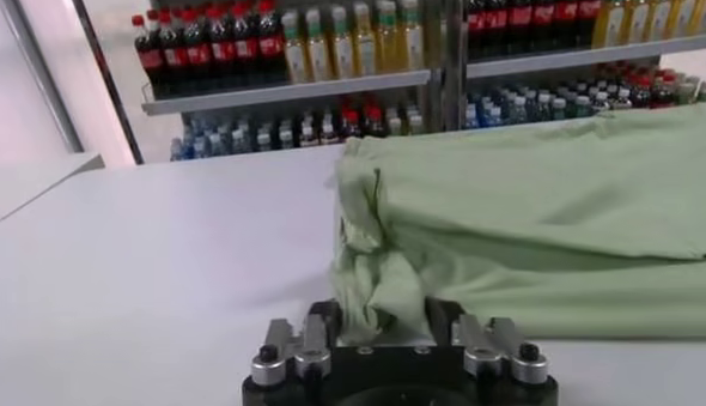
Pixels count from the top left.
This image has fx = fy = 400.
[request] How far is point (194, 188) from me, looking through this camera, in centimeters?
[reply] 40.5
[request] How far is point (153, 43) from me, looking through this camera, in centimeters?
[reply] 116.3
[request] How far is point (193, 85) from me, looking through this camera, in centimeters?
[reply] 122.5
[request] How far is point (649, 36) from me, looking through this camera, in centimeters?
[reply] 121.1
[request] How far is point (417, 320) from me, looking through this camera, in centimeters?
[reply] 22.7
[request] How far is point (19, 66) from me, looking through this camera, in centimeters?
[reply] 176.2
